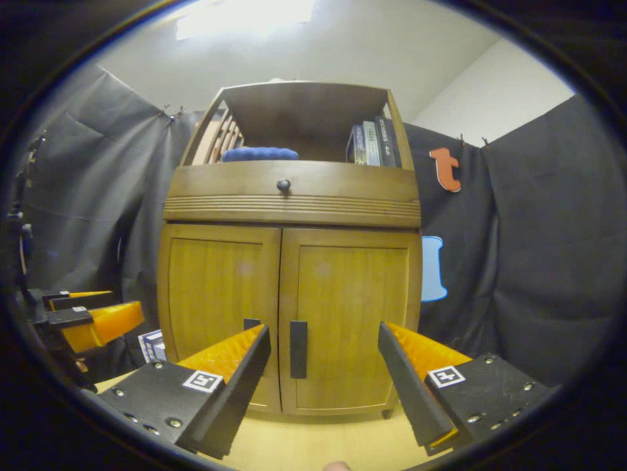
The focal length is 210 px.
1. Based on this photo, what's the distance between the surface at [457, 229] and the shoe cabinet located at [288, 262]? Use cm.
Straight line: 82.0 cm.
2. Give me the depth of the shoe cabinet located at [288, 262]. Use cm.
It's 36.8 cm away.
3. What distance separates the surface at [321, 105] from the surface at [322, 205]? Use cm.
My estimate is 55.4 cm.
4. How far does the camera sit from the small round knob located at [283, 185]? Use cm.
The camera is 37.6 cm from the small round knob located at [283, 185].
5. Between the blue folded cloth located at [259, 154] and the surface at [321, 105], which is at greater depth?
The farther one is the surface at [321, 105].
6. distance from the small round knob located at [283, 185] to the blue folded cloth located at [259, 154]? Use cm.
About 13.9 cm.
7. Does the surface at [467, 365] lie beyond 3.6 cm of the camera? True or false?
true
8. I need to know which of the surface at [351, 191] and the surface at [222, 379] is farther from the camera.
the surface at [351, 191]
